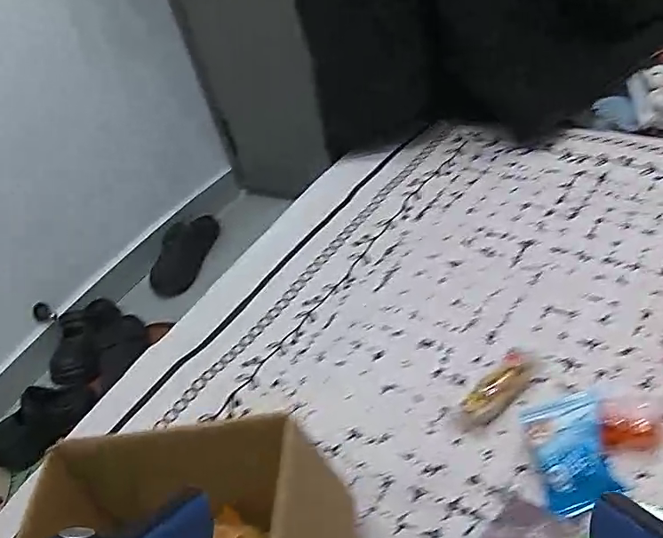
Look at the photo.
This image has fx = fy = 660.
In terms of distance from the camera, by what margin does the spot at <251, 146> exceed the spot at <100, 17>? Reply in plain English. -> Approximately 0.31 m.
The spot at <251, 146> from the spot at <157, 181>, distance? Reply in plain English. -> My estimate is 0.25 m.
Distance of the spot at <81, 226> from the lens? Reply in plain English. -> Depth: 1.42 m.
Compute the norm of the vector from the spot at <233, 164> to the spot at <440, 252>. Reply in plain English. -> Somewhere around 1.32 m.
Quick one: depth of the spot at <354, 161>? Reply in plain English. -> I'd say 0.65 m.
What depth does the camera see the spot at <157, 181> at? Reply in plain English. -> Close to 1.57 m.
Say whether the spot at <440, 252> sits closer to the lens than the spot at <233, 164> does. -> Yes
If I drew a straight line from the spot at <354, 161> to the spot at <81, 226>, how long would it be? Reply in plain English. -> It's about 0.97 m.
